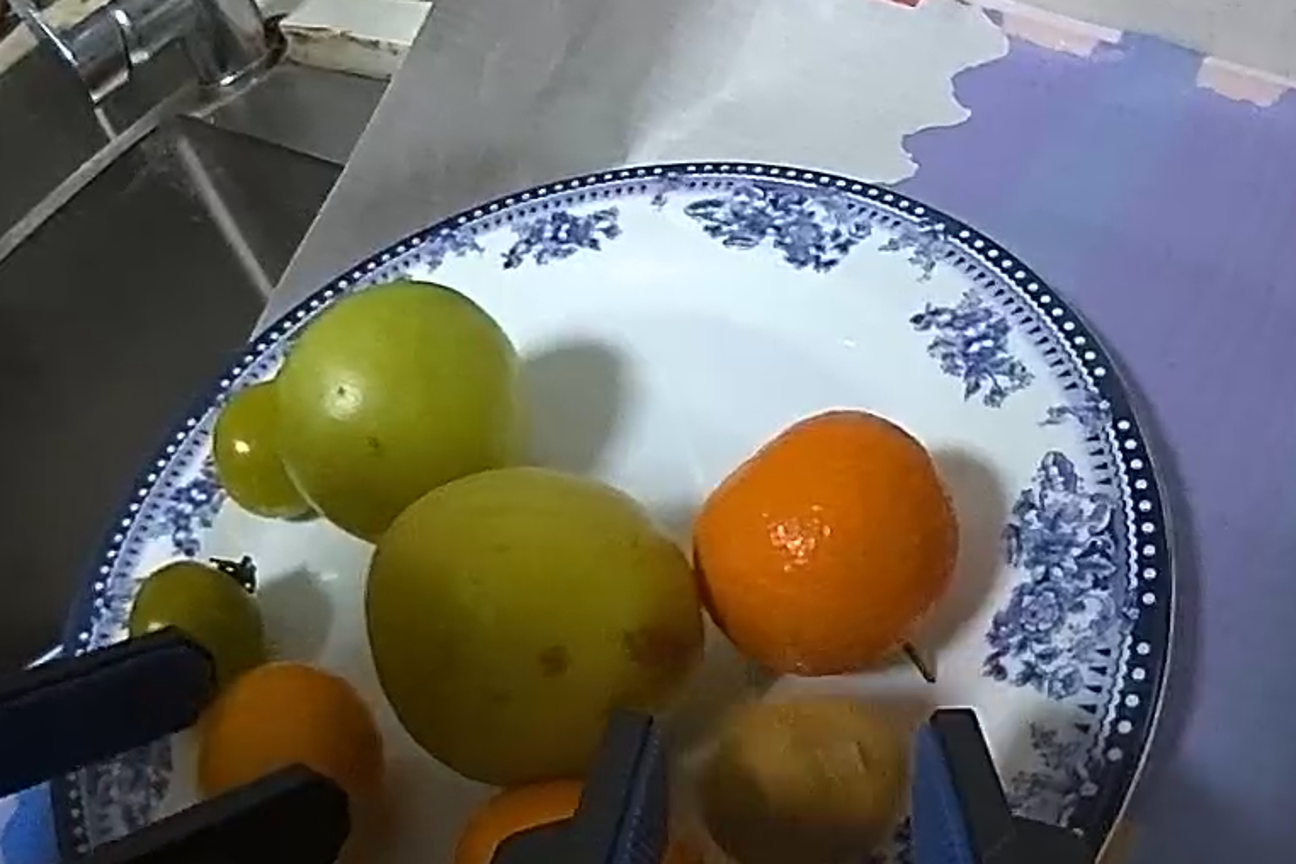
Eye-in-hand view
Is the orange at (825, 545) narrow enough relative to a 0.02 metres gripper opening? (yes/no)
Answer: no
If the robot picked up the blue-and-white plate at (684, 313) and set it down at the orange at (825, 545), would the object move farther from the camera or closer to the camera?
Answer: closer
